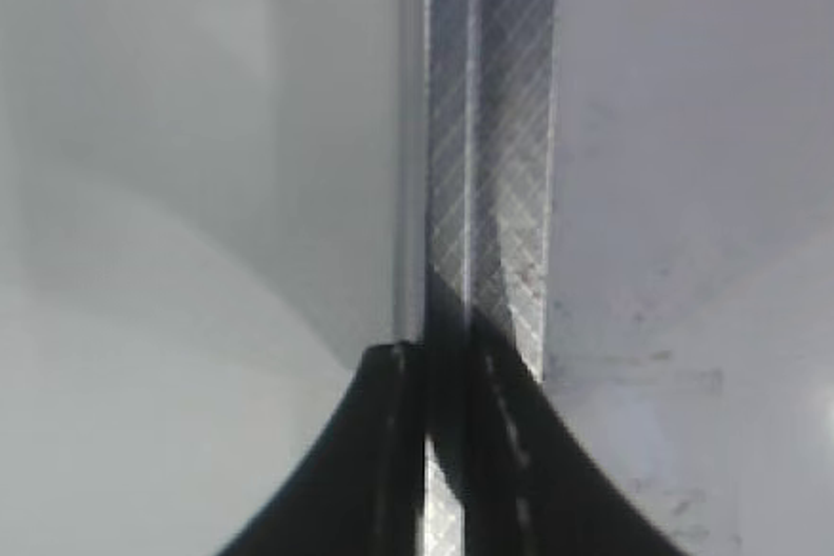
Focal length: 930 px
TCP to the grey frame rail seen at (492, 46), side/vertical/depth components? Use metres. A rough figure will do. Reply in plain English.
From the current fingertip position, the grey frame rail seen at (492, 46) is reached by moving 0.01m right, 0.04m up and 0.02m forward.

